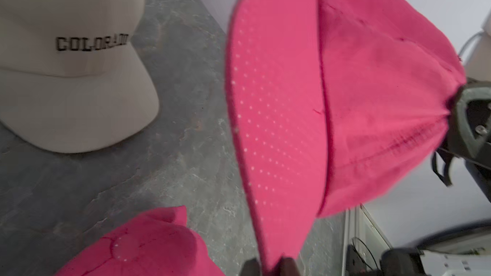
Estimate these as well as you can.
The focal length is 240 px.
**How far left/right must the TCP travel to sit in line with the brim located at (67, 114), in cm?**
left by 20.4 centimeters

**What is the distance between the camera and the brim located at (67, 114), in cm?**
approx. 25.2 centimeters

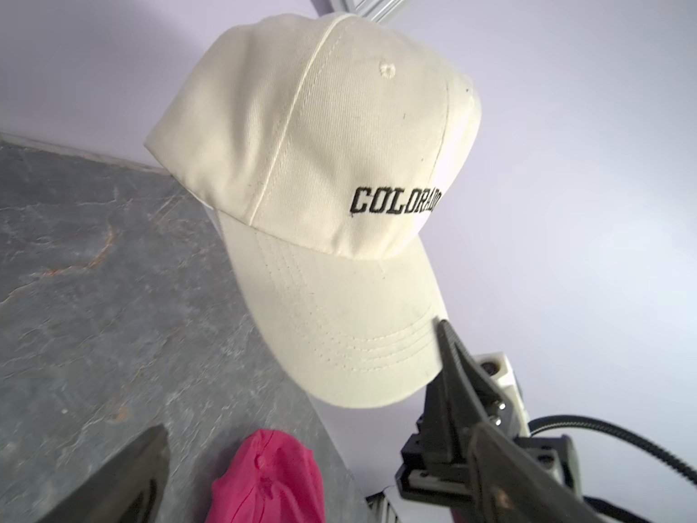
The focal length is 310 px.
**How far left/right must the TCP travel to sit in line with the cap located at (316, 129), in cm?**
right by 0.2 centimeters

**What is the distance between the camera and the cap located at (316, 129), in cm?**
approx. 16.2 centimeters

